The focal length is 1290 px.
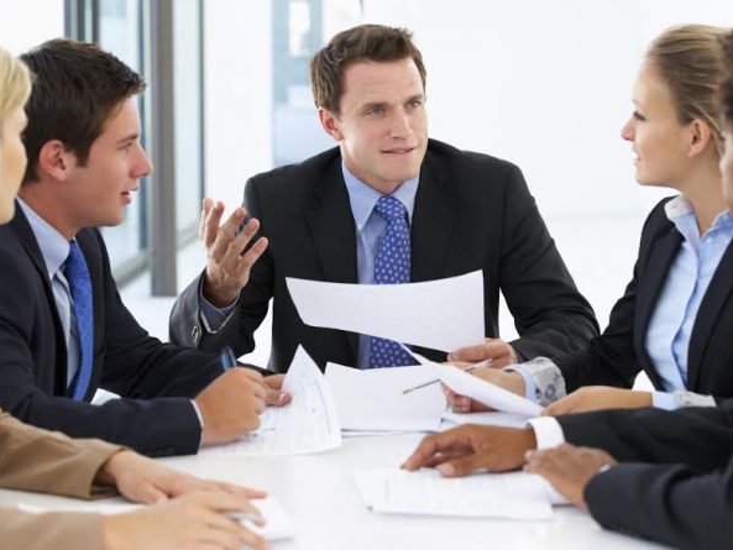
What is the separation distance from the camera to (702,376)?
2.30m

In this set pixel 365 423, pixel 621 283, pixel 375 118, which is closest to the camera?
pixel 365 423

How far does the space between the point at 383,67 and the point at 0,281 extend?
1272 mm

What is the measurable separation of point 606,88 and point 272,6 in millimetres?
3487

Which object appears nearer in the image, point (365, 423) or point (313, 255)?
point (365, 423)

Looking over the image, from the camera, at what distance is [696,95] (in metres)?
2.35

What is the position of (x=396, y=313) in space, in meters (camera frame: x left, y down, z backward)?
(-0.06, 0.07, -2.46)

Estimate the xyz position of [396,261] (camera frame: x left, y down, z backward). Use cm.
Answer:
(-7, -3, -300)

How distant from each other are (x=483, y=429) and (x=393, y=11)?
32.1 feet

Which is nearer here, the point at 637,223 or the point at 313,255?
the point at 313,255

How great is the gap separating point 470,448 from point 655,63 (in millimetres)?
914

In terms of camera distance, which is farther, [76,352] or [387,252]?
[387,252]

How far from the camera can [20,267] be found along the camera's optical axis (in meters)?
2.11

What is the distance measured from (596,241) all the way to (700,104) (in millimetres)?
8127

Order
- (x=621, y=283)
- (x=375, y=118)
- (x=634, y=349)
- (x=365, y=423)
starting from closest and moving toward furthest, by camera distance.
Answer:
(x=365, y=423) < (x=634, y=349) < (x=375, y=118) < (x=621, y=283)

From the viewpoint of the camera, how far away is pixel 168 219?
786cm

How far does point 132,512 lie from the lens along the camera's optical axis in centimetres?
150

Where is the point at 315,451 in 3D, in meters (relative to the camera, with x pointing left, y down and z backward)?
(0.08, 0.27, -2.01)

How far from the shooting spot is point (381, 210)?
304 centimetres

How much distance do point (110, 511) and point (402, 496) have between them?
1.27ft

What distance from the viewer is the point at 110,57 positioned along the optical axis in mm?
2462

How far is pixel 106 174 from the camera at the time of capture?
95.7 inches

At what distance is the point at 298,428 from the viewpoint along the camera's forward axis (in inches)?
84.2
